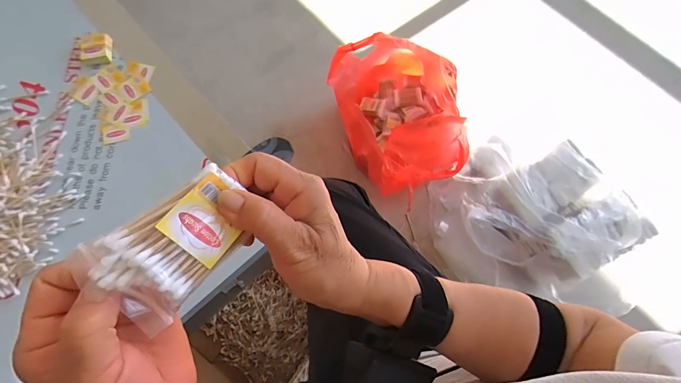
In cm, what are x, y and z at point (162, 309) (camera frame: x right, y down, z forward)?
(-9.9, 6.6, 19.2)

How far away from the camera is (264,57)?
0.974 m

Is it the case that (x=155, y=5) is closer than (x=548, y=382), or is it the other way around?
(x=548, y=382)

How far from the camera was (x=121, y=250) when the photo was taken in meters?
0.181

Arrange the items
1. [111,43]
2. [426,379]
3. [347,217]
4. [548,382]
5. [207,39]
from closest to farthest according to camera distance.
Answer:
1. [548,382]
2. [426,379]
3. [347,217]
4. [111,43]
5. [207,39]

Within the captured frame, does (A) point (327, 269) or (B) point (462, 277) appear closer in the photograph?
(A) point (327, 269)

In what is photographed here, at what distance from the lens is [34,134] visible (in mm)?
520

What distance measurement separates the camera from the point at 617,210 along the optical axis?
2.127 feet

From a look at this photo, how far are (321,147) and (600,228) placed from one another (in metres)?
0.677

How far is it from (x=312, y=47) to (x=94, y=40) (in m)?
0.683

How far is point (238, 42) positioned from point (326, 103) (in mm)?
296

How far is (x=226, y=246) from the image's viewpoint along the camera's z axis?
0.209 meters

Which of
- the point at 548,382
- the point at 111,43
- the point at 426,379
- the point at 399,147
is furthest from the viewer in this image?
the point at 399,147

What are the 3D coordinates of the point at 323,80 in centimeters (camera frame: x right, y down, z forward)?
(-5.0, -32.8, 101.6)

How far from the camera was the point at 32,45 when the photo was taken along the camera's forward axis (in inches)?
31.82

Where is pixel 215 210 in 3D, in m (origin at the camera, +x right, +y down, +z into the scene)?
(-0.075, 0.011, 0.207)

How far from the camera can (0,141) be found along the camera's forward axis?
0.512 m

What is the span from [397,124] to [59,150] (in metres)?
0.727

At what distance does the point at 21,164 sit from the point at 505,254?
89.7 centimetres

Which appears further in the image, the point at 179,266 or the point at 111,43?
the point at 111,43

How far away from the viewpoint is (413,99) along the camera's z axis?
3.136 ft

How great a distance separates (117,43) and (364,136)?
1.839ft

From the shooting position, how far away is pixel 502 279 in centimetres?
81.6
